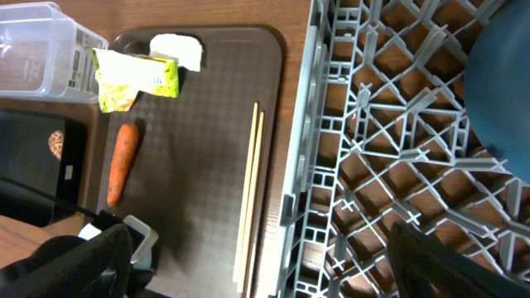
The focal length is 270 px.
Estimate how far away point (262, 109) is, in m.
0.360
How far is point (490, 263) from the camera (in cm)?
26.5
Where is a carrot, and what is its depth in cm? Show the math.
Pixel: (129, 133)
Endpoints: (112, 206), (131, 123)
Size in pixels = sqrt((131 - 112)^2 + (206 - 123)^2) = 85 px
True size ≈ 13.7 cm
Distance = focal length * true size / size in pixels = 270 * 13.7 / 85 = 43.5 cm
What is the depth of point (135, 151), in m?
0.423
